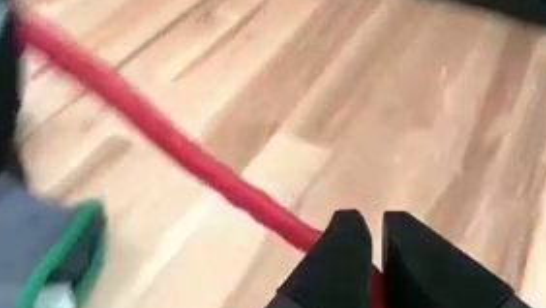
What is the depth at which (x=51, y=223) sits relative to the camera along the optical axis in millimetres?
311

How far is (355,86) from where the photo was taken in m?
0.44

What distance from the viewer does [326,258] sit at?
0.08m

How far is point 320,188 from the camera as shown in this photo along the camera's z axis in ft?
1.21

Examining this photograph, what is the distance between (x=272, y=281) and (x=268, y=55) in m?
0.20

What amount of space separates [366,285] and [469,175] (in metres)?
0.32

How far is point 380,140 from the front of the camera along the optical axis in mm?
402

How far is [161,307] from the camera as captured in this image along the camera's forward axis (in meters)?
0.31

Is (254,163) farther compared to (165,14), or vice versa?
(165,14)

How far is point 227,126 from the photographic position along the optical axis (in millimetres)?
407

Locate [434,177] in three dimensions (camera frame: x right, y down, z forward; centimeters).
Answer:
(9.9, 1.4, 37.9)

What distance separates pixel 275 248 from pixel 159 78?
16.7 centimetres

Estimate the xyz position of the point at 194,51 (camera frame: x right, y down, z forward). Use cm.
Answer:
(-5.7, -7.6, 46.6)

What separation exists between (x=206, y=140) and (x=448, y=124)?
16.1 centimetres

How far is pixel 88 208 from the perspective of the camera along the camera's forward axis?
1.039 feet

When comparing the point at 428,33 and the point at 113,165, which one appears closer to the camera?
the point at 113,165

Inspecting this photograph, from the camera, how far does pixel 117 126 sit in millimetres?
403

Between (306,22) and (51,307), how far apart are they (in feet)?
0.99

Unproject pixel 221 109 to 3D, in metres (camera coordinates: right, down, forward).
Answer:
(-0.033, -0.030, 0.418)

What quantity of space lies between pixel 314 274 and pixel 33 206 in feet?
0.93

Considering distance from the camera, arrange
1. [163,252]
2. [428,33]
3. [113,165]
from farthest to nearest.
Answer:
1. [428,33]
2. [113,165]
3. [163,252]

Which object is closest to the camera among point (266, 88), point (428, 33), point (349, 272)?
point (349, 272)

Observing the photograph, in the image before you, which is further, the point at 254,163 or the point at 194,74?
the point at 194,74
